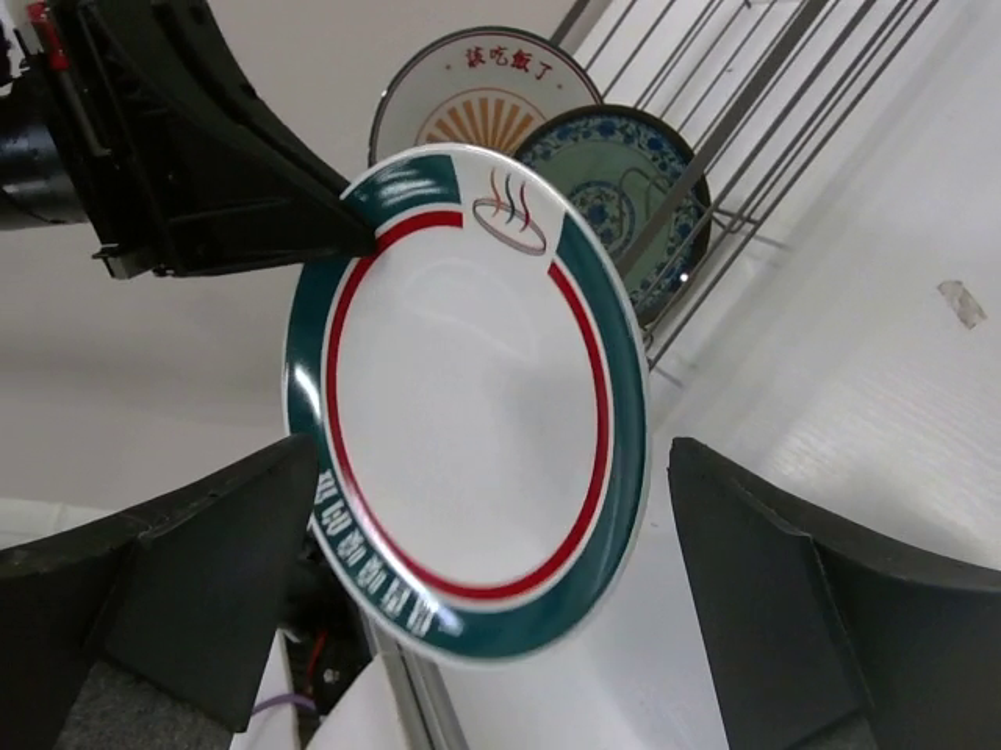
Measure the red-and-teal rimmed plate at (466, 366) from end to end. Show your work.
Actual size ≈ 17.2 cm
Edge pixels: (457, 146), (474, 661)
Size in pixels = √((474 - 457)² + (661 - 146)²) = 515 px
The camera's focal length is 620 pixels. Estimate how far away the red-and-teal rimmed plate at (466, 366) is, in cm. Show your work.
Distance = focal length · actual size / size in pixels = 620 · 17.2 / 515 = 20.7 cm
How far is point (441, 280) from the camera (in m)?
0.221
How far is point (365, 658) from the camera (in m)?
0.504
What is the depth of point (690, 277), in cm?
38.8
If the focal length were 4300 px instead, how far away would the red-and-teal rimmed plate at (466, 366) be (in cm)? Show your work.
Distance = focal length · actual size / size in pixels = 4300 · 17.2 / 515 = 143.6 cm
